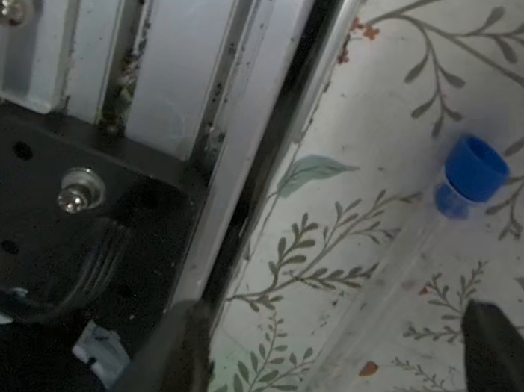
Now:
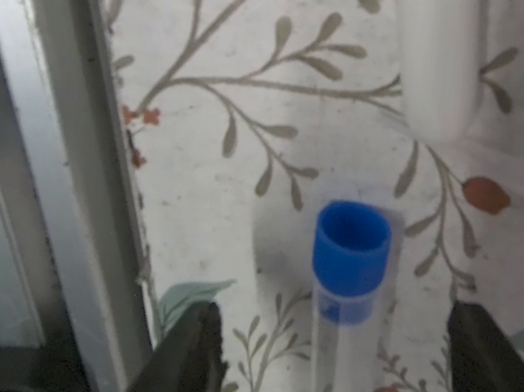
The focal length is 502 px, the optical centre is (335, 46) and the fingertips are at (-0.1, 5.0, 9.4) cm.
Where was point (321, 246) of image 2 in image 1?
[463, 159]
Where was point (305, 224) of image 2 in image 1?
[433, 149]
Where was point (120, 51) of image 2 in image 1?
out of view
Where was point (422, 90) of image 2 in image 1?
out of view
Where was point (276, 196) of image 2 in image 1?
[425, 122]
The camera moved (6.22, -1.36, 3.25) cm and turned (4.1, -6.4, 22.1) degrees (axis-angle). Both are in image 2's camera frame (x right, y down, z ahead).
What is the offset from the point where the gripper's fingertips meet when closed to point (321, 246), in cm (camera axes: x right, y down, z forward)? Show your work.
Match in image 1: (463, 159)
Lens distortion: small
Corrected for the turn = (463, 159) rotated by (-4.1, 6.4, -22.1) degrees = (569, 131)
Parallax in x = 569 - 321 = 248 px
Pixels from centre = 569 - 335 = 234 px
Depth = (focal length * move right - pixels from centre * move ahead) / parallax = (502 * 6.22 - 234 * 3.25) / 248 = (3122.44 - 760.5) / 248 = 2361.94 / 248 = 9.5 cm
Right of the camera ≈ -0.3 cm
Down from the camera ≈ 3.6 cm
Offset = (right, down, depth) - fingertips = (-0.3, 3.6, 9.5) - (-0.1, 5.0, 9.4) = (-0.2, -1.4, 0.1) cm
If I closed now, would that point be between the fingertips? maybe
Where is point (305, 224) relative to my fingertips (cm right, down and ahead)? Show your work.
Match in image 1: (433, 149)
Lens distortion: small
Corrected for the turn = (433, 149) rotated by (-4.1, 6.4, -22.1) degrees = (534, 132)
Parallax in x = 534 - 305 = 229 px
Pixels from centre = 534 - 335 = 199 px
Depth = (focal length * move right - pixels from centre * move ahead) / parallax = (502 * 6.22 - 199 * 3.25) / 229 = (3122.44 - 646.75) / 229 = 2475.69 / 229 = 10.8 cm
Right of the camera ≈ -0.7 cm
Down from the camera ≈ 3.6 cm
Offset = (right, down, depth) - fingertips = (-0.7, 3.6, 10.8) - (-0.1, 5.0, 9.4) = (-0.6, -1.4, 1.4) cm
If I closed now, would that point be between the fingertips? no
